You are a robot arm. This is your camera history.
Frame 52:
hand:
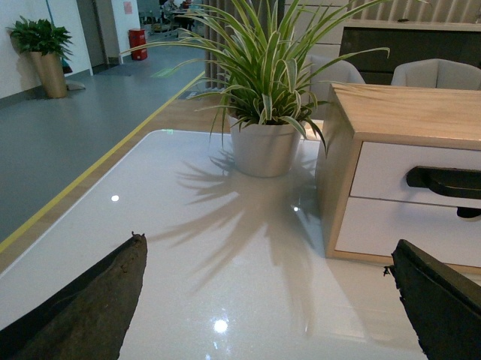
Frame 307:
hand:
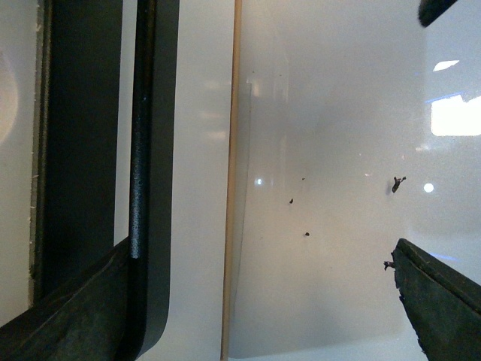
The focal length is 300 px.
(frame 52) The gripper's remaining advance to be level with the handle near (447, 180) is 224 millimetres.
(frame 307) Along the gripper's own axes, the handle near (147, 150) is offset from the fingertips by 34 millimetres left, 37 millimetres up and 2 millimetres back.
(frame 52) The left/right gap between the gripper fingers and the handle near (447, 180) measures 233 millimetres right.
